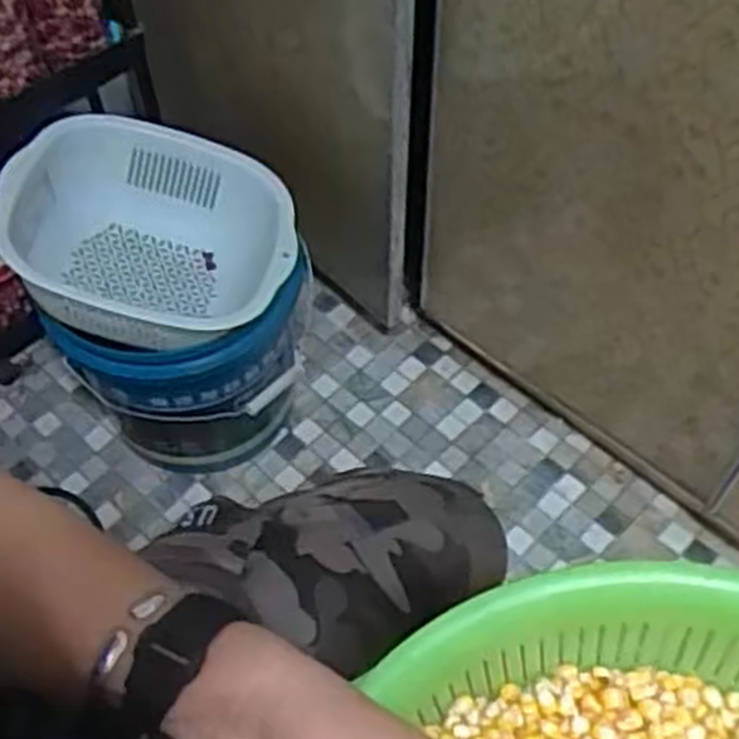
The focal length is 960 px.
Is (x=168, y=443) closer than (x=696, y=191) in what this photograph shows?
No

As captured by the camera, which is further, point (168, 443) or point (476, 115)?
point (168, 443)

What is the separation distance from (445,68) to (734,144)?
281mm

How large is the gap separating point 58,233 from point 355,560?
61.6 cm

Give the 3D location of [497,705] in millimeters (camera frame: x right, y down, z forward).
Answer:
(58, 152, 426)

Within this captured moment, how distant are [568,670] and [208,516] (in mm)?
255

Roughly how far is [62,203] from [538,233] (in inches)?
21.13

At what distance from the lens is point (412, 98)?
957mm

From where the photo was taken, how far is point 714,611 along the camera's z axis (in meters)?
0.413

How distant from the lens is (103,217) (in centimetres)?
103.0

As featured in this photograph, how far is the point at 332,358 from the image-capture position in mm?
1210

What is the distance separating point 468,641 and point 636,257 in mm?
549

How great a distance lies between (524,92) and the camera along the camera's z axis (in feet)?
2.775

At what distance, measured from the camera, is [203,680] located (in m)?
0.345

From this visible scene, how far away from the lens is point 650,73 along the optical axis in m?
0.737

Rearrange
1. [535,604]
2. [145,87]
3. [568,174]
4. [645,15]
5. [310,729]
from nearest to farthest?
[310,729], [535,604], [645,15], [568,174], [145,87]

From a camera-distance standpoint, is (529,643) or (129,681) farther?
(529,643)

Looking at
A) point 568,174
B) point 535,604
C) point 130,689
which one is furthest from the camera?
point 568,174

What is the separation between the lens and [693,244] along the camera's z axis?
32.09 inches

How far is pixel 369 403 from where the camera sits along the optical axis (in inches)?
45.84

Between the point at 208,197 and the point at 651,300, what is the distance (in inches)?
18.36

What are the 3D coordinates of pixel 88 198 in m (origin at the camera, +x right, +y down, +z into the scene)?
(-0.299, -0.180, 1.021)

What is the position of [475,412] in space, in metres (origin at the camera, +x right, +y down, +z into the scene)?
(0.124, 0.053, 1.159)
